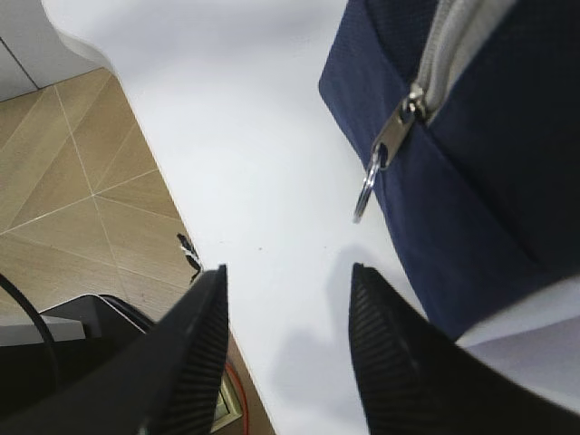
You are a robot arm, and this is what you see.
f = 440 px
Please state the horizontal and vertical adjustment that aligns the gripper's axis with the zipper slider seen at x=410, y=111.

3.4 centimetres right, 4.6 centimetres up.

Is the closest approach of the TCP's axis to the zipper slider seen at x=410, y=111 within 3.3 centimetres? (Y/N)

N

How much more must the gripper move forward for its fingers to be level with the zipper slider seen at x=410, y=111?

1.9 centimetres forward.

